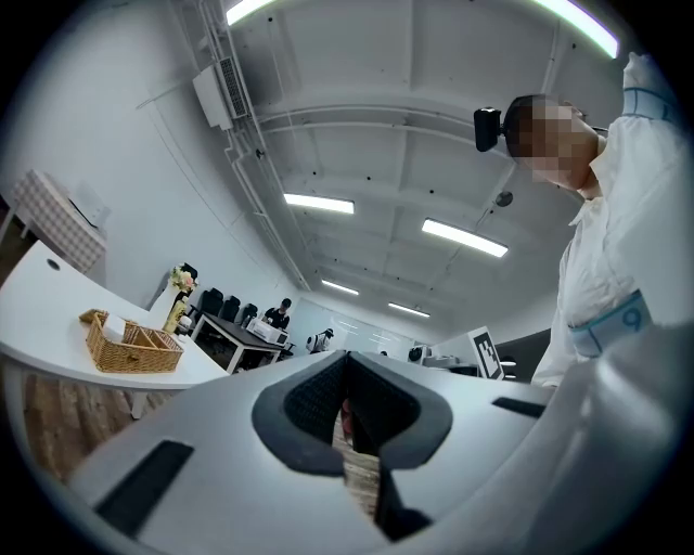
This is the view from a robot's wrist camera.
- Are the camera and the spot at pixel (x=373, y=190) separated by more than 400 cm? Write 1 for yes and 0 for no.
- 0
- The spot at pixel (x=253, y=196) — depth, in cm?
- 253.3 cm
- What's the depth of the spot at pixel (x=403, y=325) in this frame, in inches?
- 205.4 in
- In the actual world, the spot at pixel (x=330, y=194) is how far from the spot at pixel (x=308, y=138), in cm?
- 112.9 cm
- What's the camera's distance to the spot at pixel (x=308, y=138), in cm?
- 210.6 cm
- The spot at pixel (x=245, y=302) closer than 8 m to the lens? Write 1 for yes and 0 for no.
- 1
